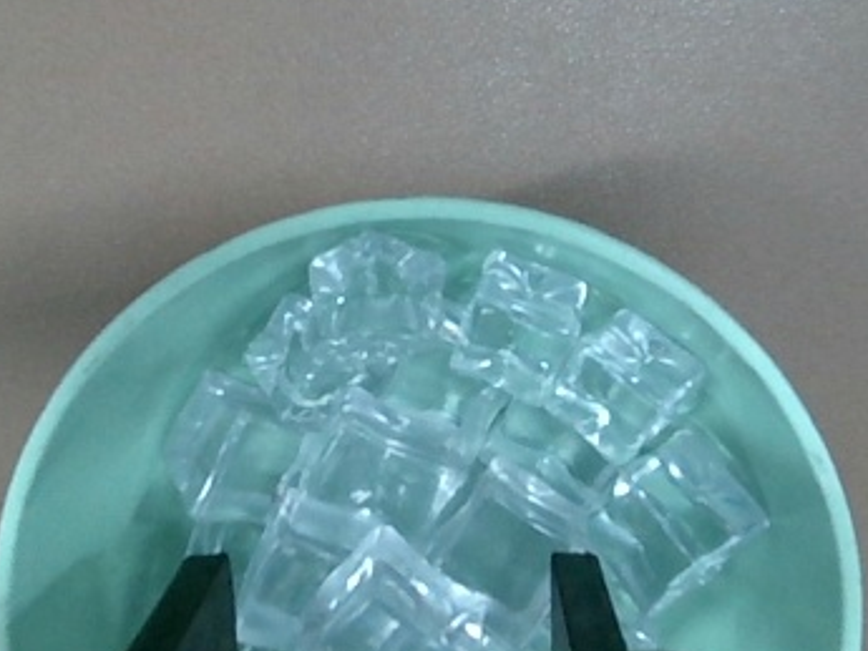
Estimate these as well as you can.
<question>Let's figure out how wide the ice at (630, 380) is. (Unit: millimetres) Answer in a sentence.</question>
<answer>The width across the ice at (630, 380) works out to 20 mm.</answer>
